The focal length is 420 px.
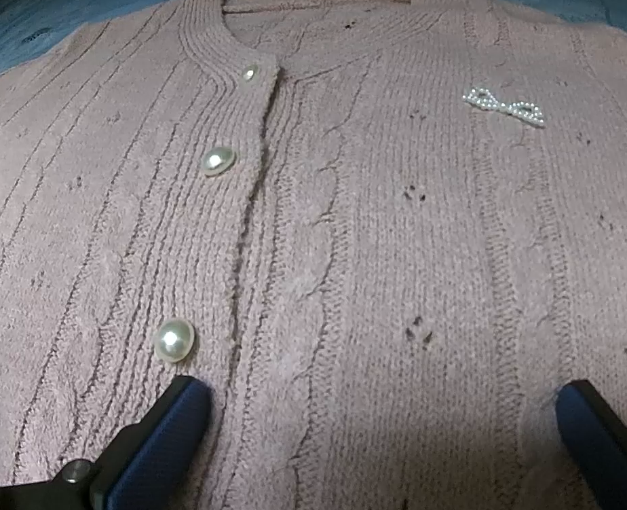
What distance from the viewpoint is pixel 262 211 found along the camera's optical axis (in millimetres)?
140

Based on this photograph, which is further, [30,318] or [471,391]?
[30,318]

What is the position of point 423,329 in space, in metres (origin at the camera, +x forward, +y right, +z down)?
(0.110, 0.030, 0.020)

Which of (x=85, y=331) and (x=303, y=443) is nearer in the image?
(x=303, y=443)

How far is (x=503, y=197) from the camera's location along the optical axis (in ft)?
0.434

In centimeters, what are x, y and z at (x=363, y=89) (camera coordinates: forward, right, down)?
(17.8, 2.1, -7.5)

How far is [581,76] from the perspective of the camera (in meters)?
0.173

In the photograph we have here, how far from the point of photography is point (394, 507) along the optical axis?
85 mm

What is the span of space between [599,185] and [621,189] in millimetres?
10

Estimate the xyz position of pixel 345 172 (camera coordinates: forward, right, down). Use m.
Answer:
(0.147, 0.011, -0.029)

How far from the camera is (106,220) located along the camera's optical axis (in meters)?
0.146

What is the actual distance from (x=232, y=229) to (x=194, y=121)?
0.228 ft

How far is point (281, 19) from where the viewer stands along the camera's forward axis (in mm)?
241

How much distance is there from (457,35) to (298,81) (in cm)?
9.7

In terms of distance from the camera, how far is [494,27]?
0.203m

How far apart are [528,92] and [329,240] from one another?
124 millimetres

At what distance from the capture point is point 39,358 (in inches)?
4.55

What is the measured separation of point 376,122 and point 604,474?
0.145m

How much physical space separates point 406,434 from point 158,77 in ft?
0.699

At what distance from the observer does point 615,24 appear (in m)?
0.245

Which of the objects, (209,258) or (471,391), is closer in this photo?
(471,391)
